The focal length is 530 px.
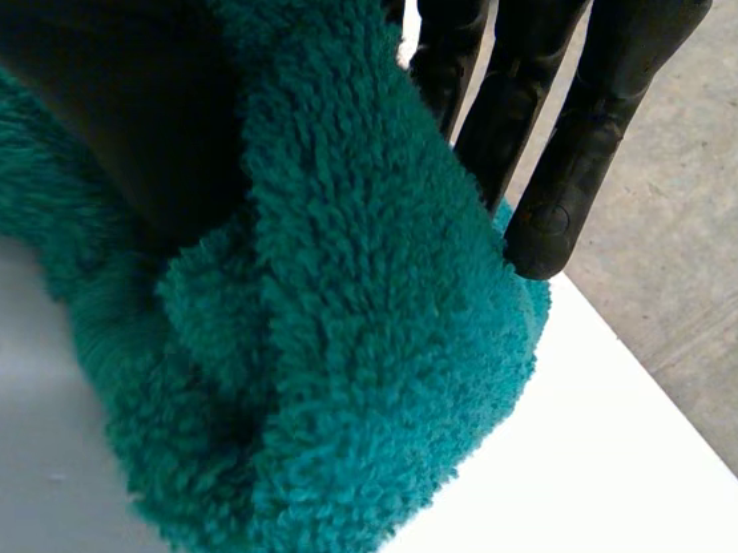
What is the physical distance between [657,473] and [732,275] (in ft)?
1.08

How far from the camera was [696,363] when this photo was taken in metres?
0.55

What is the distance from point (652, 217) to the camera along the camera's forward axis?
0.60m

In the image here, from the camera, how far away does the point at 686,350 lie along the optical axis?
0.55 metres

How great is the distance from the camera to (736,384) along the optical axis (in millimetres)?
520

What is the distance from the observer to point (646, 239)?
1.971ft

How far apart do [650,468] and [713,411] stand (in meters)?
0.29

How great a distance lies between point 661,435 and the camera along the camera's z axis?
38.9 centimetres

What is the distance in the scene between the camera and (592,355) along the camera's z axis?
41.6 cm

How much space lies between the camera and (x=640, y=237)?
606mm

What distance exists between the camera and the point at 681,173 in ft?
1.94

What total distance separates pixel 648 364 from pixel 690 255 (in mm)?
129

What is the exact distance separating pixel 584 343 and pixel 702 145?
32.7 centimetres

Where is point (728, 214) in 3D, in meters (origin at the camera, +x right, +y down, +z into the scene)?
(0.386, -0.066, 0.552)

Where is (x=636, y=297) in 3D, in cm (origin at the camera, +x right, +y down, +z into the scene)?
(30.7, 2.4, 59.7)

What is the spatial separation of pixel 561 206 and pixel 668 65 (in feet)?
2.11

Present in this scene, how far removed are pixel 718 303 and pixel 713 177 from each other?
0.464 ft

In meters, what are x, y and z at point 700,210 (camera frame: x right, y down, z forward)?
(0.367, -0.073, 0.570)
